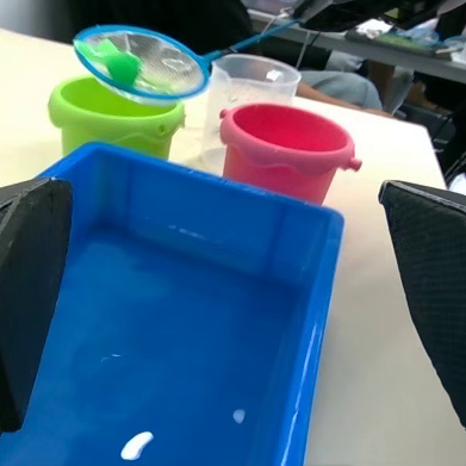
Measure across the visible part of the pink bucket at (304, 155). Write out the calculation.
True span ~ 12.1 cm
Edges: (221, 131), (355, 170)
Span in the image = sqrt((355 - 221)**2 + (170 - 131)**2) = 140 px
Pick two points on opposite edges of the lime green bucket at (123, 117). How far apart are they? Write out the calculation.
True span ~ 11.6 cm
Edges: (48, 114), (184, 120)
Span in the image = sqrt((184 - 48)**2 + (120 - 114)**2) = 136 px
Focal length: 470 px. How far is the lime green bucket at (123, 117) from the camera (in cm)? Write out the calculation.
Depth = focal length * true span / span in the image = 470 * 11.6 / 136 = 40.1 cm
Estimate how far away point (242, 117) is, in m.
0.429
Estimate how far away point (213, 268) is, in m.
0.355
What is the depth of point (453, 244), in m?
0.074
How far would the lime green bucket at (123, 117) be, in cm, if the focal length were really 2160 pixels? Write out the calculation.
Depth = focal length * true span / span in the image = 2160 * 11.6 / 136 = 184.2 cm
